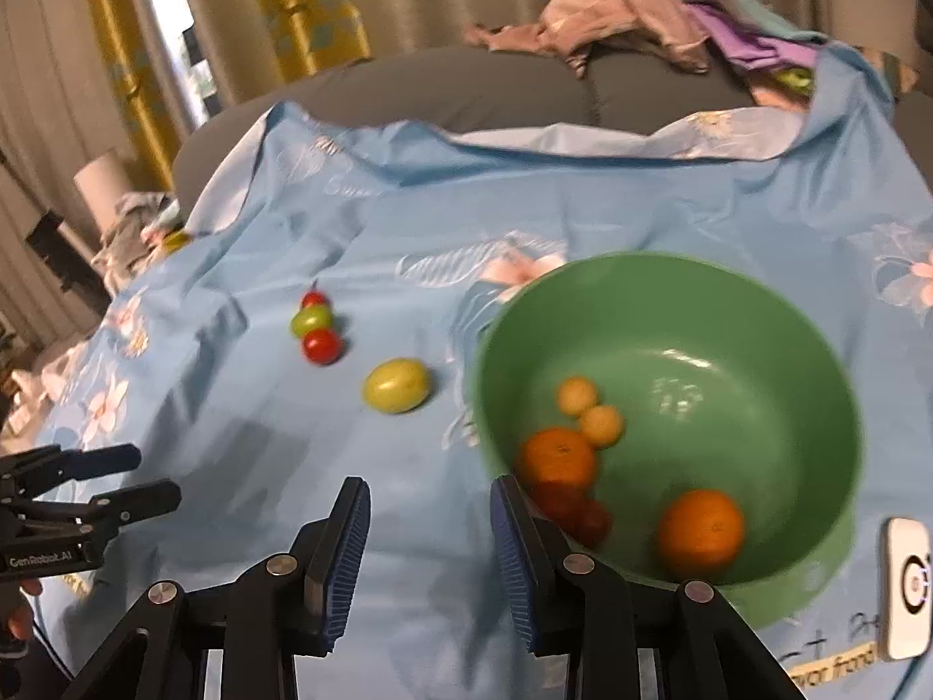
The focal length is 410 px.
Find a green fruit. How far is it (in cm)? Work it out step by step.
Location: (400, 383)
Edge pixels: (363, 394), (429, 377)
Size in the image = √((429 - 363)² + (394 - 377)²) = 68 px
Actual size ≈ 4.6 cm
Depth = focal length × actual size / size in the image = 410 × 4.6 / 68 = 27.7 cm
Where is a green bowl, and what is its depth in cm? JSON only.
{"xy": [729, 392], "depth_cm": 21.7}
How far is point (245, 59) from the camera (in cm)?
73.4
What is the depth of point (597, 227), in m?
0.380
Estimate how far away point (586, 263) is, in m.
0.229
